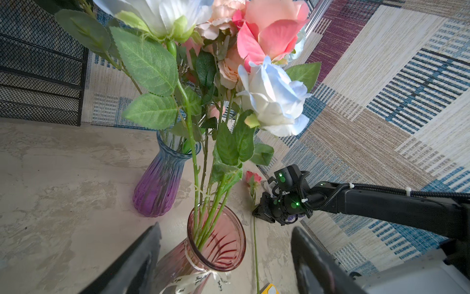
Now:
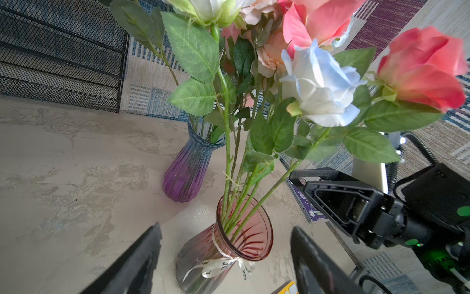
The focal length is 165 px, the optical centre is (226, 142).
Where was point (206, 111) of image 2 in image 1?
[167, 124]
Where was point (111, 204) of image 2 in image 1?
[71, 228]
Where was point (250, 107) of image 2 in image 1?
[216, 117]
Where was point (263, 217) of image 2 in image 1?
[235, 225]
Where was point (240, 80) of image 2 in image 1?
[204, 91]
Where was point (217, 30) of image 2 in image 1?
[174, 45]
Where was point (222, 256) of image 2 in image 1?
[195, 271]
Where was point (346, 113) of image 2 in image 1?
[298, 123]
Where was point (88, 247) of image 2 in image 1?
[42, 282]
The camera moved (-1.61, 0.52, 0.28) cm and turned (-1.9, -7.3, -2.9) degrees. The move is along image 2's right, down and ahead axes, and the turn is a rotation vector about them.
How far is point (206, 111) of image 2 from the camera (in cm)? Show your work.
Match in image 1: (167, 124)
Lens distortion: small
With the camera's turn undone = (167, 124) rotated by (1.9, 7.3, 2.9) degrees = (191, 117)
Shift in x = 191 - 206 = -15 px
Pixels from centre = 191 - 226 = -35 px
Depth = (focal length × move right - pixels from centre × move ahead) / shift = (165 × (-1.61) - (-35) × 0.28) / (-15) = (-265.65 - (-9.8)) / (-15) = -255.85 / (-15) = 17.1 cm
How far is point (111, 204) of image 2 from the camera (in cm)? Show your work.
Match in image 1: (71, 228)
Lens distortion: small, but non-square pixels can throw off triangulation
Depth by eye ≈ 37.7 cm
